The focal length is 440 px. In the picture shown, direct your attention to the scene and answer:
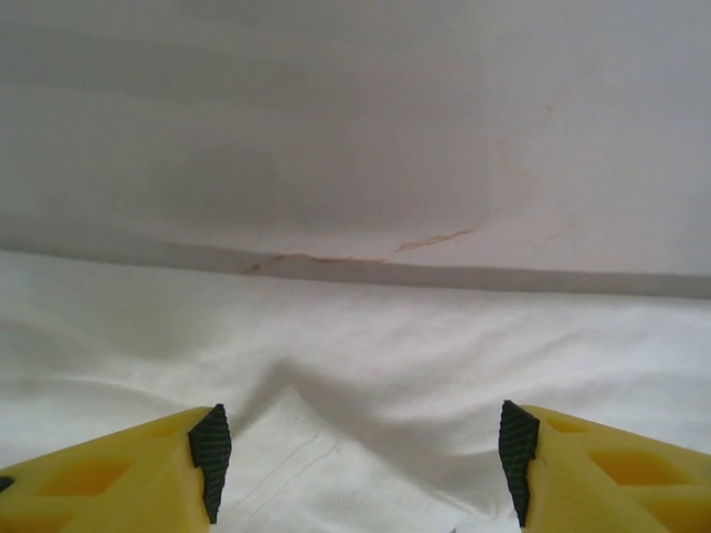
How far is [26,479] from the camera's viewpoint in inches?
2.50

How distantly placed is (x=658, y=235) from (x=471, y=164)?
0.281ft

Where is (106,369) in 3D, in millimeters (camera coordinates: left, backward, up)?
(66, -114, -27)

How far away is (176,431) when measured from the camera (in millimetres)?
80

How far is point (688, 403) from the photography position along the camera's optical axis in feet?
0.604

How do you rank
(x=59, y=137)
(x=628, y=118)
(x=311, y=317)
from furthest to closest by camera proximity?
(x=628, y=118) → (x=311, y=317) → (x=59, y=137)

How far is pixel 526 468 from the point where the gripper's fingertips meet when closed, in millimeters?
33

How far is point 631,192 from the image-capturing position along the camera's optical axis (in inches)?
6.16

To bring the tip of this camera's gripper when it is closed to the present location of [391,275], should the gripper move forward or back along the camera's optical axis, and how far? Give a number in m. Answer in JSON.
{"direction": "forward", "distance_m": 0.041}

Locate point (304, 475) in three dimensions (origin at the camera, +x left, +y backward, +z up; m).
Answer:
(0.016, -0.136, -0.066)

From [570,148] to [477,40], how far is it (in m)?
0.048

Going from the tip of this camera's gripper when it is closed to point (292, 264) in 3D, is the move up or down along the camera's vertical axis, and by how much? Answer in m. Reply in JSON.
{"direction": "up", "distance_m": 0.035}

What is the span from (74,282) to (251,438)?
65 mm

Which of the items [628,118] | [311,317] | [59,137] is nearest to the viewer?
[59,137]

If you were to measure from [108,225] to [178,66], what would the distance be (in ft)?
0.143

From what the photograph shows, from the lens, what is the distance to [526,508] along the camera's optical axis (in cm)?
8.2

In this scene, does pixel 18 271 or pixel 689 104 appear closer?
pixel 18 271

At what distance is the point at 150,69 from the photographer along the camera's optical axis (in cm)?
10.6

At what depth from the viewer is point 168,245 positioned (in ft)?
0.374

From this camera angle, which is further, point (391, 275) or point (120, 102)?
point (391, 275)

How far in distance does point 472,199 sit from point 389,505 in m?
0.106

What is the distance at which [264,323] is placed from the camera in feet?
0.409

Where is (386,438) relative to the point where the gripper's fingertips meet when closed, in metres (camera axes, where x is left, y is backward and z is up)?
(-0.008, -0.049, -0.022)

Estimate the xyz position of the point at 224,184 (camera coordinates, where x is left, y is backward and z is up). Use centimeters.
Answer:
(3.5, -11.6, 2.1)

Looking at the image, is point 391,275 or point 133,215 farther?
point 391,275

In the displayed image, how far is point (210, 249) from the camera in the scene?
11.7 centimetres

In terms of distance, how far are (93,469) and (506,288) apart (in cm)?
12.4
